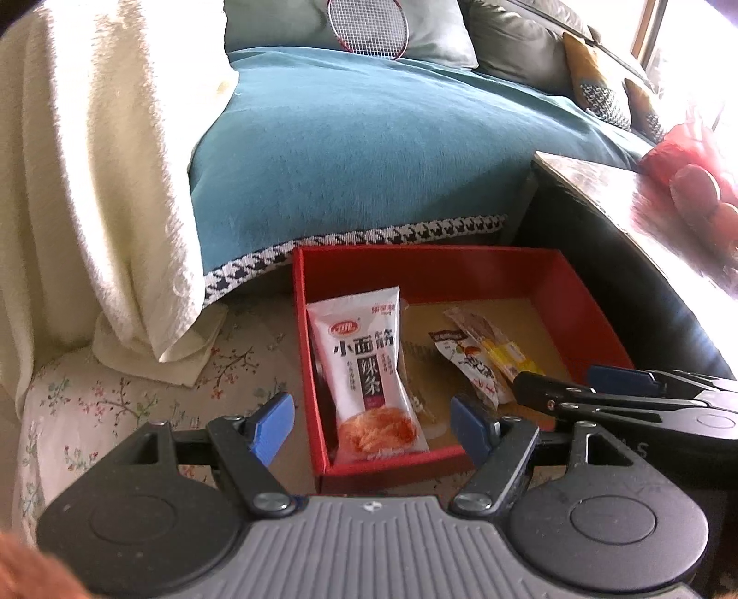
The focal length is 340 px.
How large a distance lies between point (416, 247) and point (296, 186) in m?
0.115

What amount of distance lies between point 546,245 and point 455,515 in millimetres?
380

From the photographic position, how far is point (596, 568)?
0.120 feet

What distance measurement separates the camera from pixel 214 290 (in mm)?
237

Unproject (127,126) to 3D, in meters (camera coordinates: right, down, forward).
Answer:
(-0.142, -0.112, 0.137)

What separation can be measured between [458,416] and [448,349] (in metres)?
0.162

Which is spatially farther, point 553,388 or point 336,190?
point 336,190

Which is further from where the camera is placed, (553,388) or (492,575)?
(553,388)

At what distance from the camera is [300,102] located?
0.272 meters

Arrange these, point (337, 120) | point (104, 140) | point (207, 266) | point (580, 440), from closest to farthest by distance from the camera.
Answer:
point (580, 440)
point (104, 140)
point (207, 266)
point (337, 120)

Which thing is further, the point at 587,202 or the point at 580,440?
the point at 587,202

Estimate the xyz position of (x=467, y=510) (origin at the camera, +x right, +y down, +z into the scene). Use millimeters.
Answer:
(18, 35, 55)

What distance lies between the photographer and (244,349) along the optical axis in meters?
0.280

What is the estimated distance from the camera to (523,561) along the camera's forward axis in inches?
1.68

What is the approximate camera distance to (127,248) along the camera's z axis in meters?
0.185

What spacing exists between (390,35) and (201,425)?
813 mm

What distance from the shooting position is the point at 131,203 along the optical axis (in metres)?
0.169

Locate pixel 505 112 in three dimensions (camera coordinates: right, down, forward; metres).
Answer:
(0.184, -0.287, 0.386)

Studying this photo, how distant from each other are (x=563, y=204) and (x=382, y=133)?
0.207 metres

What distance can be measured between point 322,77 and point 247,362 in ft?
1.239

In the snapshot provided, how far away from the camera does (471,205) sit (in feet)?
1.083

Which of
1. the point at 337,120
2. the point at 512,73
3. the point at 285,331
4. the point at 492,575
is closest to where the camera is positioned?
the point at 492,575

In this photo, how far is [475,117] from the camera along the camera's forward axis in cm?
32.3
